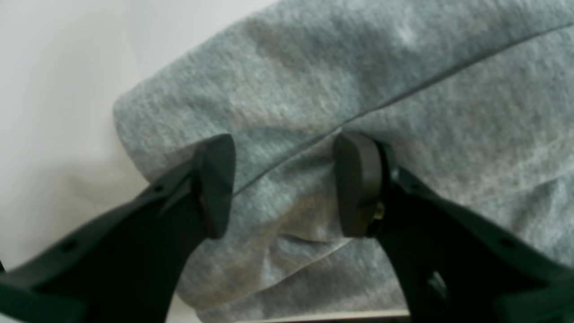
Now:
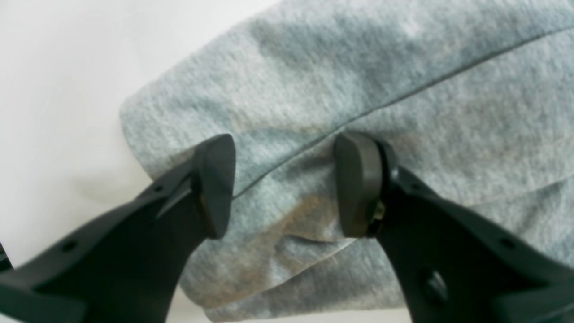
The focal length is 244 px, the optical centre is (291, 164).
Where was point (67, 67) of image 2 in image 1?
[49, 19]
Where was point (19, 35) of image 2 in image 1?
out of view
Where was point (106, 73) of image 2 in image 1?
[89, 27]
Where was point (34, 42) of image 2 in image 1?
out of view
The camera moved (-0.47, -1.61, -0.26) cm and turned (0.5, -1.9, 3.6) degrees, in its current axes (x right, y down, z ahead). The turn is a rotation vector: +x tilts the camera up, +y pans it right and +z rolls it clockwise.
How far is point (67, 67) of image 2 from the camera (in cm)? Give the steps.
Match in image 1: (49, 19)
Lens distortion: too large to triangulate
Depth ≈ 16.1 cm
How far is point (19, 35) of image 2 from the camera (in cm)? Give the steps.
Match in image 1: out of view, so can't triangulate
Depth ≈ 16.7 cm
